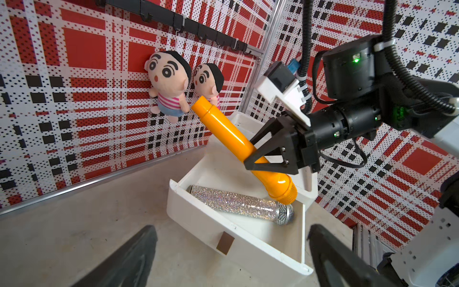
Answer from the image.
To bring the tool in line with the open white drawer at pixel (198, 218), nudge it left.
Comparing distances from the fingertips to the orange microphone at pixel (224, 126) and to the silver glitter microphone at pixel (237, 202), the shorter one belongs to the orange microphone.
In the gripper's forward direction, the gap from the tips to the open white drawer at pixel (198, 218) measures 5 in.
